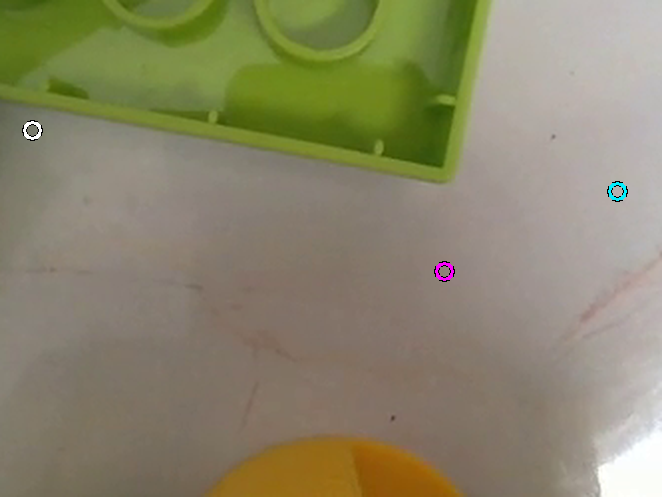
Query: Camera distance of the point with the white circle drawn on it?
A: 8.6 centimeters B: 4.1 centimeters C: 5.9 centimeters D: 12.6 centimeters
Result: A
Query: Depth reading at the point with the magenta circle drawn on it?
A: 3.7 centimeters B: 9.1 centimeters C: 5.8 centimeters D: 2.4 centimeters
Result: B
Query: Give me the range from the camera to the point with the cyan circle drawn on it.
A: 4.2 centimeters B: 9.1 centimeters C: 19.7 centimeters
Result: B
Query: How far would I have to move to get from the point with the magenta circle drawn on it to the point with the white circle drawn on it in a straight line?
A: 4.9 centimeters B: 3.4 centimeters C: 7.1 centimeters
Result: A
